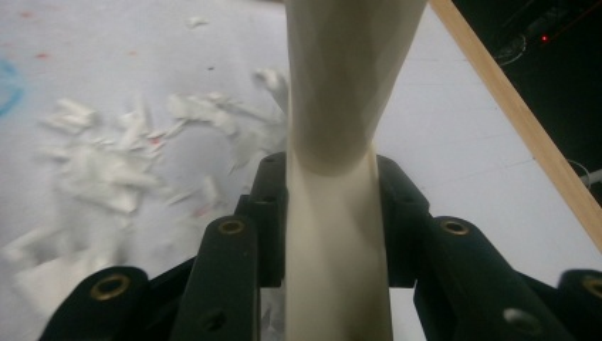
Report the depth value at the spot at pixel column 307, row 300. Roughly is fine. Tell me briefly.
It's roughly 0.07 m from the lens.
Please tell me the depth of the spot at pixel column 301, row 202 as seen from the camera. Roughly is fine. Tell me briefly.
Around 0.09 m.
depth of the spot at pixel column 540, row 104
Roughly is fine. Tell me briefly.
About 1.44 m from the camera.
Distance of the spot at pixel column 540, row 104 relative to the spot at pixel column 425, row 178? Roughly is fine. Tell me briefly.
About 1.63 m.
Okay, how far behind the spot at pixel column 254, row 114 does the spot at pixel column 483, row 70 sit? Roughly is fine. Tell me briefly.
by 0.18 m
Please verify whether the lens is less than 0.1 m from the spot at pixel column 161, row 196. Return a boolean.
false
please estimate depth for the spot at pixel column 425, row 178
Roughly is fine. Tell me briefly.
About 0.22 m from the camera.
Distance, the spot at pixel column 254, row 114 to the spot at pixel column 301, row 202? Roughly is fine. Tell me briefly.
Straight line: 0.11 m.
